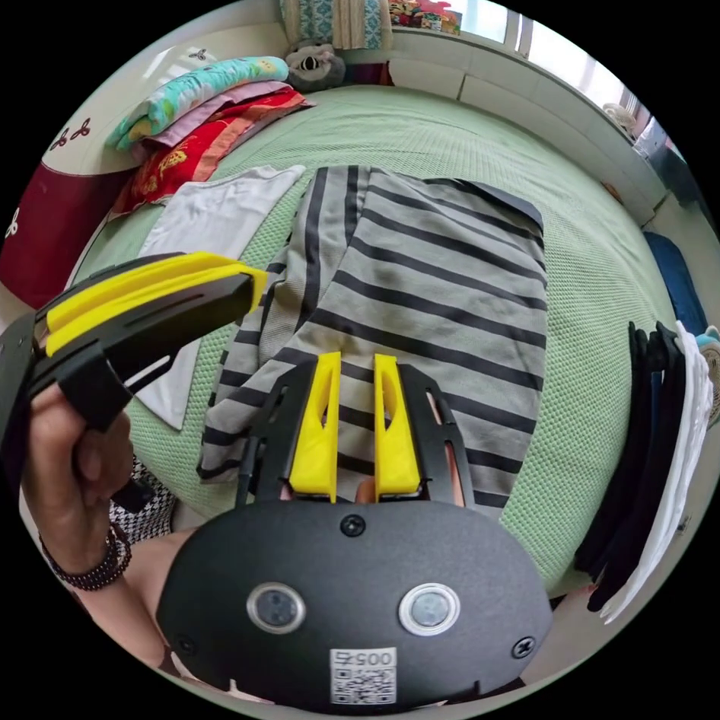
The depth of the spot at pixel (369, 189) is 7.1 inches.
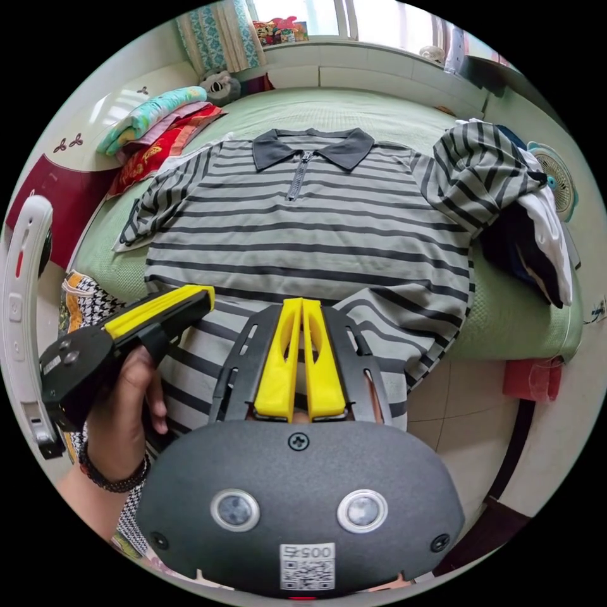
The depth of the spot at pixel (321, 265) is 8.8 inches.
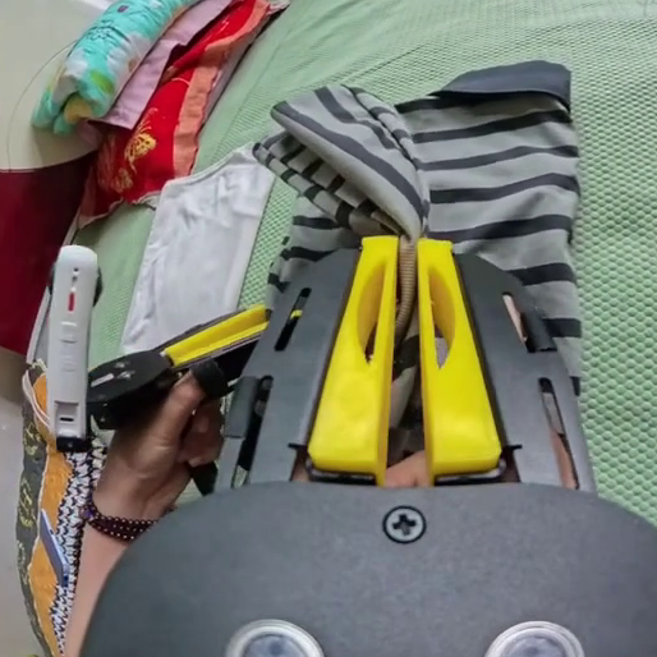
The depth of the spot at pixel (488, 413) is 2.7 inches.
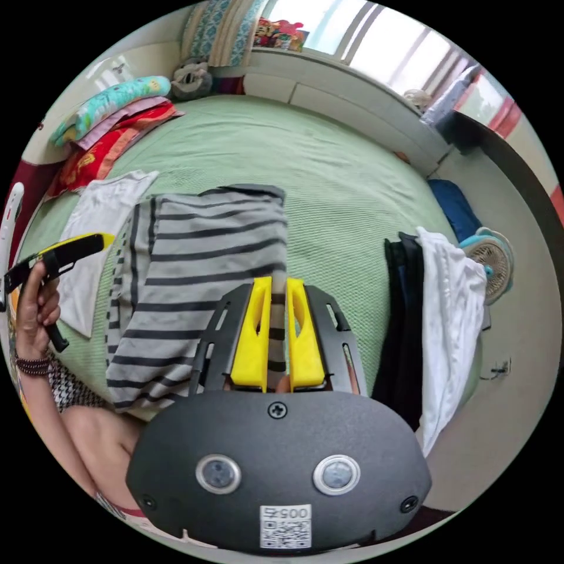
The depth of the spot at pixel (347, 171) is 18.8 inches.
